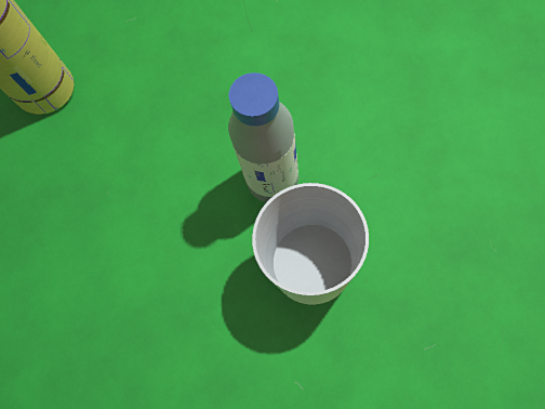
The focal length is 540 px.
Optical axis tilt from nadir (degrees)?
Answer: 20
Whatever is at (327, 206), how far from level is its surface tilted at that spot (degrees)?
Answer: 85
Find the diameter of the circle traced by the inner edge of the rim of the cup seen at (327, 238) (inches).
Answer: 2.9
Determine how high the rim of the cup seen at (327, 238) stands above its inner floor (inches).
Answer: 2.8
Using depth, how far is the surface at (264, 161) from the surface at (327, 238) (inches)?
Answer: 3.7
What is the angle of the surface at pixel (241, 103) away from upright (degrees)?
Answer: 90
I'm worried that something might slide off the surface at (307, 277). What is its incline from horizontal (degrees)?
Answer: 0
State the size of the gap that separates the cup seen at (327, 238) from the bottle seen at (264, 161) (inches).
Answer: 0.9
